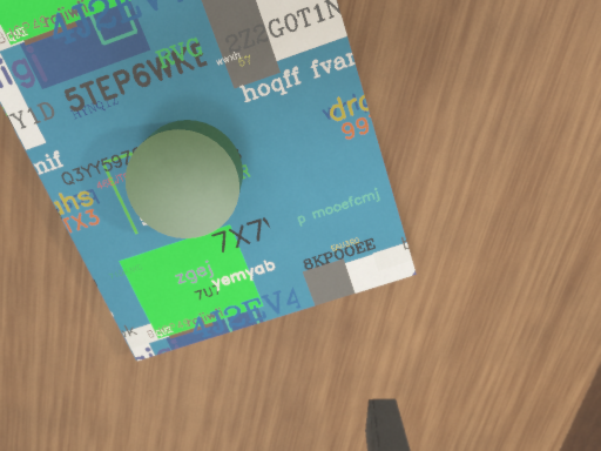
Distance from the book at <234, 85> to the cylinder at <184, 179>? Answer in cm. 4.6 cm.
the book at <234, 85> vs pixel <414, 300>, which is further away Pixel <414, 300>.
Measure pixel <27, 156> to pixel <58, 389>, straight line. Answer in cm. 13.1 cm.
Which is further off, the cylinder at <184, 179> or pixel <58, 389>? Pixel <58, 389>.
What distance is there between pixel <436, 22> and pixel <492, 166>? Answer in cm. 7.3 cm.
